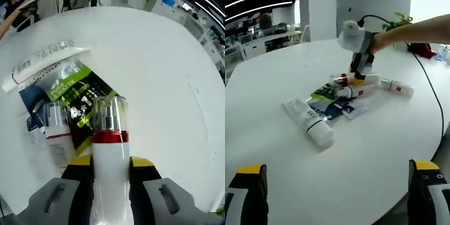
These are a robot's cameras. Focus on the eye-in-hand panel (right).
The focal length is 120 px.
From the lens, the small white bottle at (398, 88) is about 37 cm away.
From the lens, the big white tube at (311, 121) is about 24 cm away.
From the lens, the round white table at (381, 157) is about 21 cm away.
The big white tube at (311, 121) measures 5 cm across.
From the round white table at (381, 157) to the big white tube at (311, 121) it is 16 cm.
